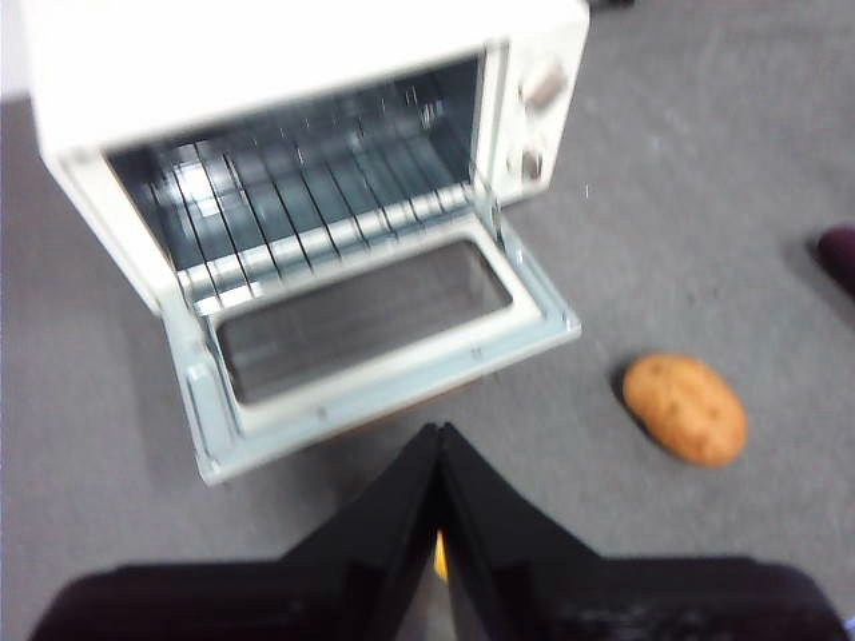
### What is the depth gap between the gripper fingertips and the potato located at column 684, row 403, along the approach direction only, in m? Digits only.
0.272

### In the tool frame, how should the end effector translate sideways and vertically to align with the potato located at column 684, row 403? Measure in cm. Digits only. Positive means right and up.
(+17.1, -13.2)

